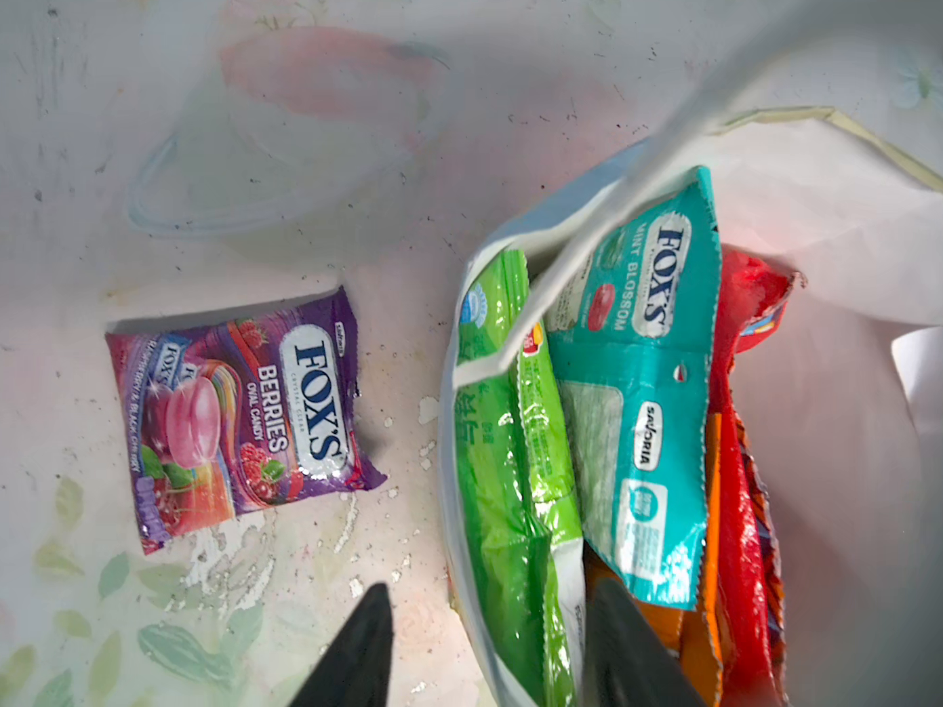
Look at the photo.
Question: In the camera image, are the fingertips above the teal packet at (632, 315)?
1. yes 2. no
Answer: 2

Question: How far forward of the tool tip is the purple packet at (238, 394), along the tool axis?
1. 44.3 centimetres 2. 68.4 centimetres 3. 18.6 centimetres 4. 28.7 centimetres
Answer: 3

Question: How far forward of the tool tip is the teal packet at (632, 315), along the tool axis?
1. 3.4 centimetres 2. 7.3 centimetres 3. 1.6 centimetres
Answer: 2

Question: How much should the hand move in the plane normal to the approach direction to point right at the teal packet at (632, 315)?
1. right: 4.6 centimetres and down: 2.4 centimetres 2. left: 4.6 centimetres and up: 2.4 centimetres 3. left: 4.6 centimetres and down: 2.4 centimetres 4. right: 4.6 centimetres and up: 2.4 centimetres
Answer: 4

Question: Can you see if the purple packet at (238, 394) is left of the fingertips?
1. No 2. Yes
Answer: 2

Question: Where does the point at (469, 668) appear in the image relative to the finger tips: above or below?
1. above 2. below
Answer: 2

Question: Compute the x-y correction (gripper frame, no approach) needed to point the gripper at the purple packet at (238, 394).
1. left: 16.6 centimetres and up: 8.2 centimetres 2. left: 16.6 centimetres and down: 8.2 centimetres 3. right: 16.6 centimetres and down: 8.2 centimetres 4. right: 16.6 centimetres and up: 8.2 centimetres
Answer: 2

